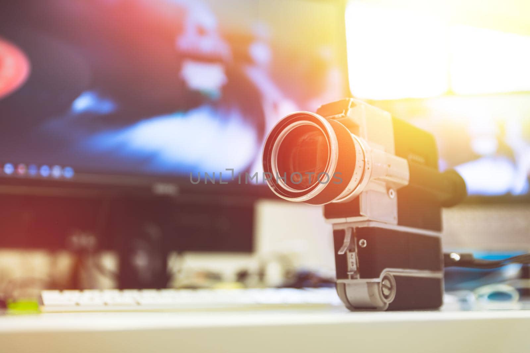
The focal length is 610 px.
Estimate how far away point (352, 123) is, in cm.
50.4
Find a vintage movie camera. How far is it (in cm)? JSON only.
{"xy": [369, 198], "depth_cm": 49.9}
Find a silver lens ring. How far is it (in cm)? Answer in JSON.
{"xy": [331, 155], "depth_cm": 45.5}
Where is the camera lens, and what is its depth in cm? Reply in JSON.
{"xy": [312, 159], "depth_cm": 48.8}
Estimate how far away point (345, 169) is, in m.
0.461
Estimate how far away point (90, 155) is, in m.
0.708
